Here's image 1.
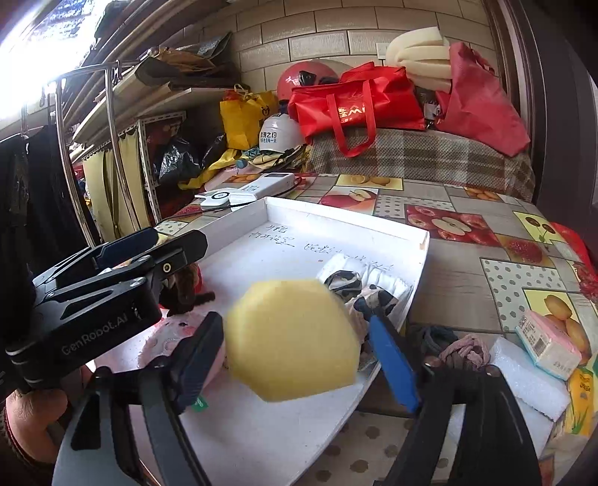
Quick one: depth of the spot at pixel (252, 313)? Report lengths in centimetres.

10.3 centimeters

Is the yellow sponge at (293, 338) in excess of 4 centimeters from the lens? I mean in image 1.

Yes

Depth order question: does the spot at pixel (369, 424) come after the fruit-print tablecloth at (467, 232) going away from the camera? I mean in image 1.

No

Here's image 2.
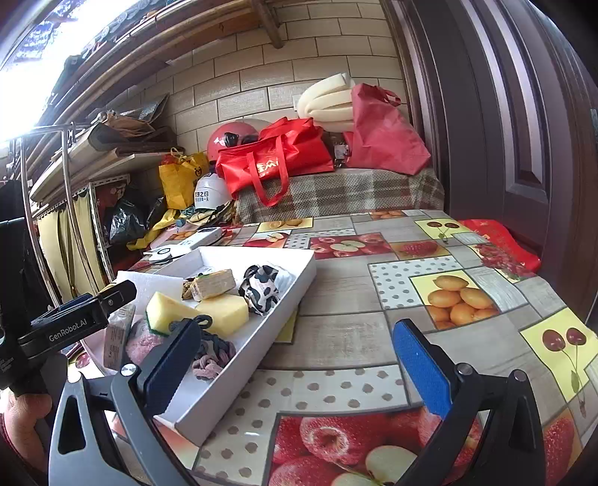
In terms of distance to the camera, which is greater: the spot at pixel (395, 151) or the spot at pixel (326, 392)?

The spot at pixel (395, 151)

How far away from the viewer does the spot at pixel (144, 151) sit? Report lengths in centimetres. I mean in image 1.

80.7 centimeters

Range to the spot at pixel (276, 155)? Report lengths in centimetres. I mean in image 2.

70.7 centimeters

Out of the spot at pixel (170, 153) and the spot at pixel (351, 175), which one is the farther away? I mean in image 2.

The spot at pixel (170, 153)

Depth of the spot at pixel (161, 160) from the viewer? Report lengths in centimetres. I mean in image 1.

88.9 centimeters

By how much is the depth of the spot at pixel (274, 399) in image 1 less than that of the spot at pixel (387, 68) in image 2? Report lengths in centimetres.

69.8 centimeters

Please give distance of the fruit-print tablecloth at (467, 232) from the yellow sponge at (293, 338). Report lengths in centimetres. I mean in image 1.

33.0 centimeters

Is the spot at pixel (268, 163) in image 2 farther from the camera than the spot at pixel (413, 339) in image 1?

Yes

